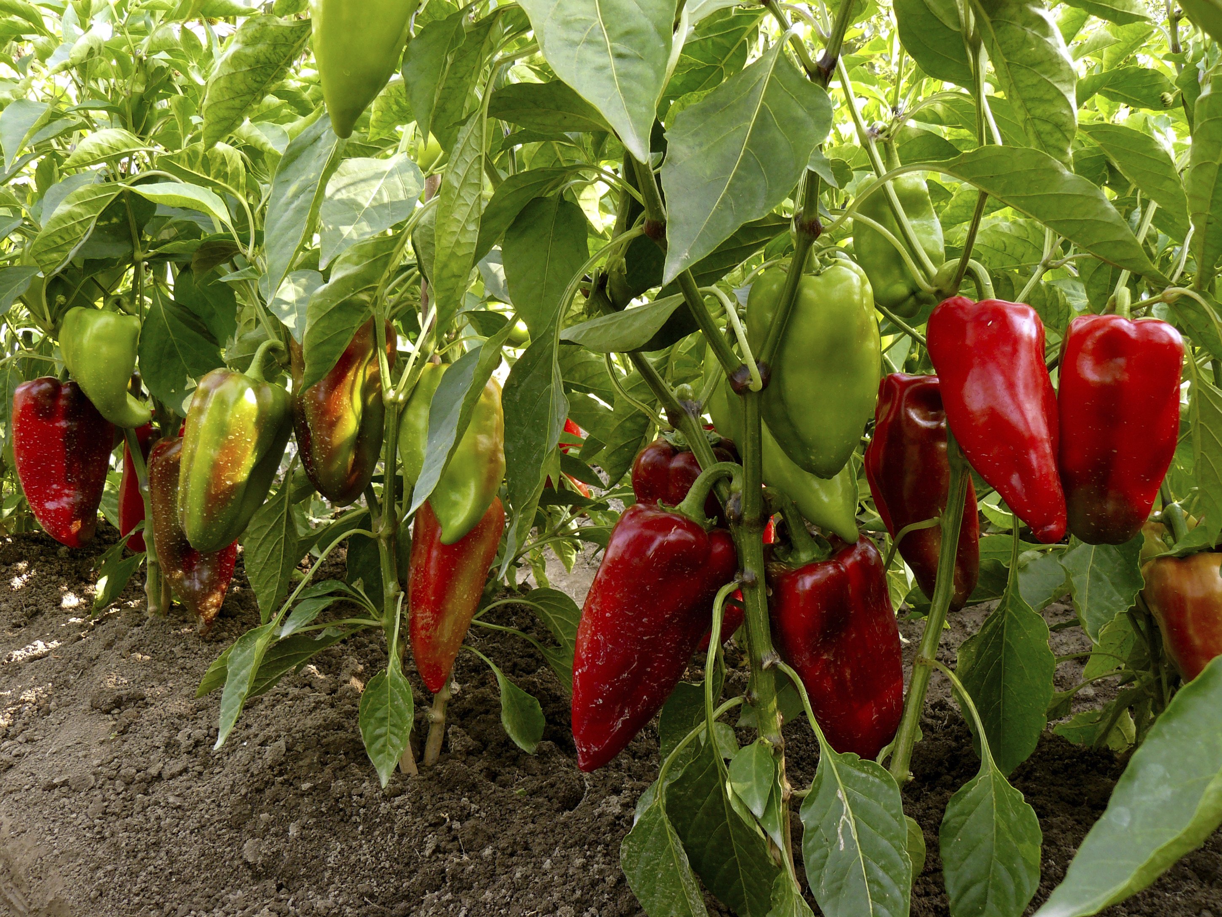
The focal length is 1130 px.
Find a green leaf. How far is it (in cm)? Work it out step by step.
Location: (738, 155)
Endpoints: (663, 280), (797, 72)
Span in pixels = √((797 − 663)² + (280 − 72)²) = 247 px
True span ≈ 9.4 cm
Distance = focal length × true span ÷ span in pixels = 1130 × 9.4 ÷ 247 = 43.0 cm
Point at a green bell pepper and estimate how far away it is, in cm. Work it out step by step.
Location: (820, 363)
Endpoints: (818, 273), (823, 476)
Span in pixels = √((823 − 818)² + (476 − 273)²) = 203 px
True span ≈ 9.2 cm
Distance = focal length × true span ÷ span in pixels = 1130 × 9.2 ÷ 203 = 51.2 cm
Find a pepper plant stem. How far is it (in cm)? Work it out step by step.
Location: (935, 615)
Endpoints: (901, 784), (952, 434)
Span in pixels = √((952 − 901)² + (784 − 434)²) = 354 px
True span ≈ 17.9 cm
Distance = focal length × true span ÷ span in pixels = 1130 × 17.9 ÷ 354 = 57.1 cm
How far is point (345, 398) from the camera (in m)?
0.73
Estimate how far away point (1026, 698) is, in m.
0.58
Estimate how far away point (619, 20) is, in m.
0.38
